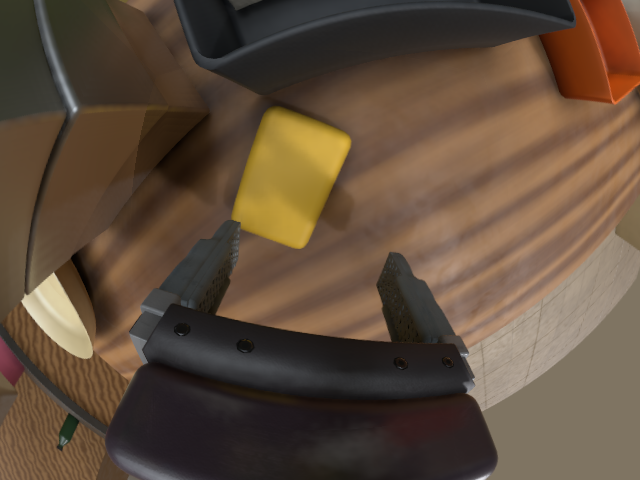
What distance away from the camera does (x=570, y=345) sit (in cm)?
182.8

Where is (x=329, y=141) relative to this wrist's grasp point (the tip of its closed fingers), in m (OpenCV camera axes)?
(0.010, -0.070, -0.014)

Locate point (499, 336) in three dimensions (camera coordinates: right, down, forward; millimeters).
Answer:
(1428, 768, 1449)

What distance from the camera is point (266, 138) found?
0.14 m

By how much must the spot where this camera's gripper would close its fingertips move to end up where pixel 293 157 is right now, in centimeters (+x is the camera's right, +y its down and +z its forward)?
(-1.2, -6.1, -1.0)

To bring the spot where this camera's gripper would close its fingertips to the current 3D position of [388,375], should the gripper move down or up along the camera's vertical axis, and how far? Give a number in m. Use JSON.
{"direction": "down", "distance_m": 0.026}

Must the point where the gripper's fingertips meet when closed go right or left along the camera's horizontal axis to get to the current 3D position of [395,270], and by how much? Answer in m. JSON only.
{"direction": "right", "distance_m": 0.049}

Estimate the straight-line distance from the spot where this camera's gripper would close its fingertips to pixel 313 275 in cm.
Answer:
5.9

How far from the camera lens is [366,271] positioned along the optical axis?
0.21 metres

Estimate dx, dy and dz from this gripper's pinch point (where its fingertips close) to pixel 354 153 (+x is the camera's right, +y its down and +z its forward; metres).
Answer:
(0.029, -0.071, 0.009)

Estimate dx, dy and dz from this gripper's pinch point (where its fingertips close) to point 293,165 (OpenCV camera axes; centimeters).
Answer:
(-1.2, -5.6, -0.8)

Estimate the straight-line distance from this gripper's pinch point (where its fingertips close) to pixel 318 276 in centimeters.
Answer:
5.9

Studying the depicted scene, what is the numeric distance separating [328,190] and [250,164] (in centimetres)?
5.3

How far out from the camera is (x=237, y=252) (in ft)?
0.47

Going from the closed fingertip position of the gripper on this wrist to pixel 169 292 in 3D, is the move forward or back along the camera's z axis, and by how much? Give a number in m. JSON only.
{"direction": "back", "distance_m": 0.079}

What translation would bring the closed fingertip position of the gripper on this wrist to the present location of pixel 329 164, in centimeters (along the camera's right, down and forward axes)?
(1.0, -5.7, -0.8)

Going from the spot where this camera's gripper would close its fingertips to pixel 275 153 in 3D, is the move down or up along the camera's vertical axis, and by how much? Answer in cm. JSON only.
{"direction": "up", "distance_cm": 6.4}

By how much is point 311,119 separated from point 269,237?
3.34 inches

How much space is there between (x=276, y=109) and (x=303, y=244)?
93mm

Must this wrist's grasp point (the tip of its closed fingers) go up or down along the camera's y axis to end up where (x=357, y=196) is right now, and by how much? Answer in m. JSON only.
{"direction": "up", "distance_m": 0.043}
